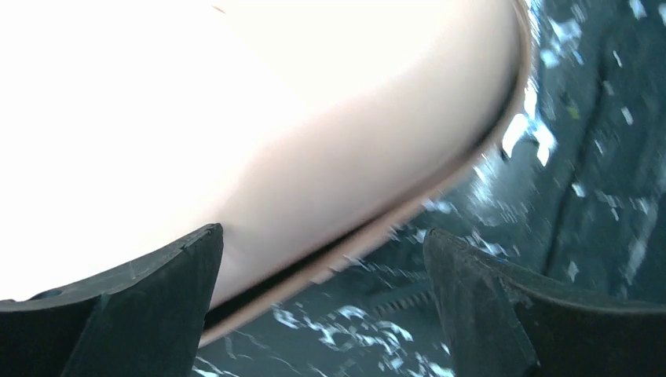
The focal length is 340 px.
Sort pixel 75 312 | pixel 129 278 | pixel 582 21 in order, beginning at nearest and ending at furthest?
pixel 75 312, pixel 129 278, pixel 582 21

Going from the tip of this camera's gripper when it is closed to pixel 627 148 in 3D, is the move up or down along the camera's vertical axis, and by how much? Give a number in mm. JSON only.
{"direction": "up", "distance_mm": 58}

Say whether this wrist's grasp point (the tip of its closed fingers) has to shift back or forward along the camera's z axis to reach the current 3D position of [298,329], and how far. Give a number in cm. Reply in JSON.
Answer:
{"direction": "forward", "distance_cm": 22.8}

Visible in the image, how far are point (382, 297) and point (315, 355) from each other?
0.341 feet

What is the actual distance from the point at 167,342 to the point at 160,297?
1.5 cm

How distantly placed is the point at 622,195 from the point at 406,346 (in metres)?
0.25

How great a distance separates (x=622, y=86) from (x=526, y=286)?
0.34 metres

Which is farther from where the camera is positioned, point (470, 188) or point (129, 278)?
point (470, 188)

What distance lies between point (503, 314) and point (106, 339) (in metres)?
0.09

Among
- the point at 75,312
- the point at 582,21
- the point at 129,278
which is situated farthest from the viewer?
the point at 582,21

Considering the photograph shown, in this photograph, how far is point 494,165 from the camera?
0.33 m

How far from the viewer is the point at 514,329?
0.08 m

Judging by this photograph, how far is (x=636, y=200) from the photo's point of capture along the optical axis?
0.31 metres

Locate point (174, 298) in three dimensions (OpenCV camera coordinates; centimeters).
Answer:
(-4.7, 3.3, 10.4)

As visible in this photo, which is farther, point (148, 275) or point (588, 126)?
point (588, 126)

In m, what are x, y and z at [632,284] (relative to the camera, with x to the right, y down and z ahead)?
(0.281, 0.085, 0.308)

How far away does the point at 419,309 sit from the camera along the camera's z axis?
34.8 centimetres

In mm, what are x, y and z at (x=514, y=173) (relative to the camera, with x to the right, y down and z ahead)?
(181, -18, 326)

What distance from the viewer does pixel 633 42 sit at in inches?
12.00

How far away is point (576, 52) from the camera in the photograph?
31.4 cm

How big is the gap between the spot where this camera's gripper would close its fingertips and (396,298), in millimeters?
231

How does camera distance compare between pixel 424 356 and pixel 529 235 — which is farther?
pixel 424 356

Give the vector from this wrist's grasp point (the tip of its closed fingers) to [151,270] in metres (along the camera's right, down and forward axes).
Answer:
(-0.046, 0.004, -0.057)

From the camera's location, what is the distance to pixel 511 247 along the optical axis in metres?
0.33

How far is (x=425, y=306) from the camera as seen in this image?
0.35 metres

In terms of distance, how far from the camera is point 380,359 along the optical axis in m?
0.36

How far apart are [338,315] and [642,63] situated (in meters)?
0.38
